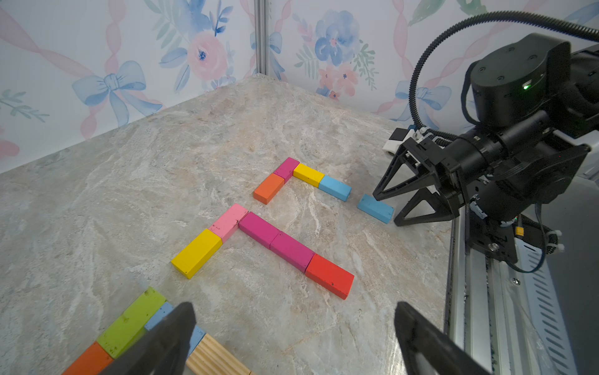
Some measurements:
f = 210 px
Q: how far is the loose blue block in front of gripper along the direction its pointing
(Unit: mm) Roughly is fine.
A: Projected onto the approach axis, the distance from the fingertips to the loose blue block comes to 256 mm.
Q: Is the loose blue block leftwards compared to the claw?
A: No
